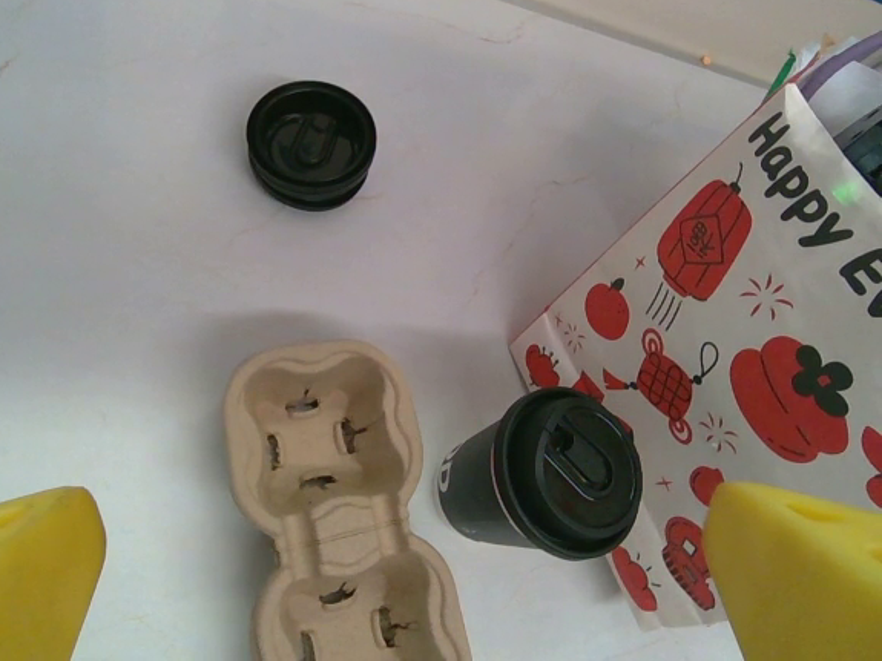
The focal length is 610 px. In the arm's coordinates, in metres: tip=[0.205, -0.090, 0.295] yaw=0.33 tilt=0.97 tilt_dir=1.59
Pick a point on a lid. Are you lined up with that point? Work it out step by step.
Lid: pixel (310, 131)
Going straight down, the gripper lands at: (195, 568)
Error right in the picture: about 0.039 m
Error up in the picture: about 0.289 m
Picture right, in the arm's axes = (cos(yaw), sin(yaw)) = (cos(0.33), sin(0.33)) = (0.946, 0.324)
Picture up, in the arm's axes = (-sin(yaw), cos(yaw)) = (-0.324, 0.946)
Move = error right * picture right + error up * picture up = 0.039 * (0.946, 0.324) + 0.289 * (-0.324, 0.946) = (-0.057, 0.286) m
Goal = tip + move = (0.205, -0.090) + (-0.057, 0.286) = (0.148, 0.196) m
Length of the move = sqrt((-0.057)^2 + 0.286^2) = 0.292 m
Lined up (within 0.02 m)? 0.292 >= 0.02, so no
